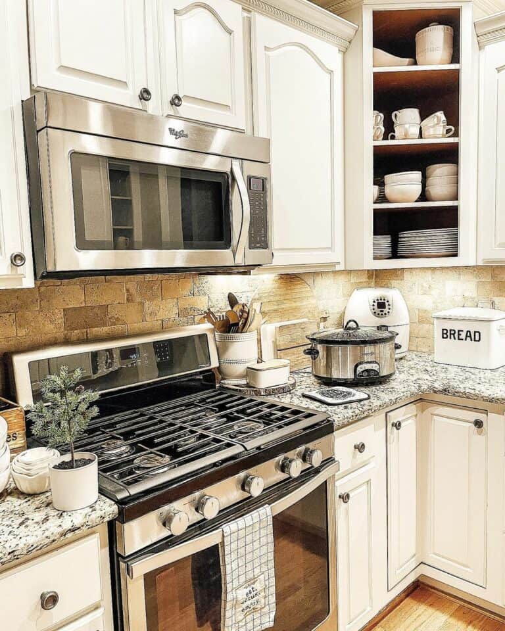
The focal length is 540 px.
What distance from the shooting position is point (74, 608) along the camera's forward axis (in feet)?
3.74

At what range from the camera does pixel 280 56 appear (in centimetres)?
198

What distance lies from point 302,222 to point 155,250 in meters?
0.77

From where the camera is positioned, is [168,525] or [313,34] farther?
[313,34]

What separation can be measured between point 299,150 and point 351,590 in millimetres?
1622

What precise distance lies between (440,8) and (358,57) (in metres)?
0.41

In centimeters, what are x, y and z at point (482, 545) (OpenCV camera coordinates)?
(87, 87, 203)

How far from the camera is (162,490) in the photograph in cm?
123

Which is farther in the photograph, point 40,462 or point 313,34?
point 313,34

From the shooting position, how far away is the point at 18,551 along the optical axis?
103 cm

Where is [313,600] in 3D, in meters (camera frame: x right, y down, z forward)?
(0.19, 0.88, 1.67)

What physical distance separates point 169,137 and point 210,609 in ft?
4.19

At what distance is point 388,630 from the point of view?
2066mm

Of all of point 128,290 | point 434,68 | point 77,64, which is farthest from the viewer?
point 434,68

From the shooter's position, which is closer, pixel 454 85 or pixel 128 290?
pixel 128 290

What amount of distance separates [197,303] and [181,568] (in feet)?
3.45

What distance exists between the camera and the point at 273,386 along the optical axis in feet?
6.57

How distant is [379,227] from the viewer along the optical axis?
8.85 feet

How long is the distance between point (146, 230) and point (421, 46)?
163 cm

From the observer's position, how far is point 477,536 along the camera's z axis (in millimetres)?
2035

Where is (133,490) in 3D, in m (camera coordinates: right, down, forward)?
(-0.27, 0.39, 1.20)

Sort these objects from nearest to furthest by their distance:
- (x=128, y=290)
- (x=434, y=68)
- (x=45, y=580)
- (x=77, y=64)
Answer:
(x=45, y=580)
(x=77, y=64)
(x=128, y=290)
(x=434, y=68)

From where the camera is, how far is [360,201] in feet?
7.63
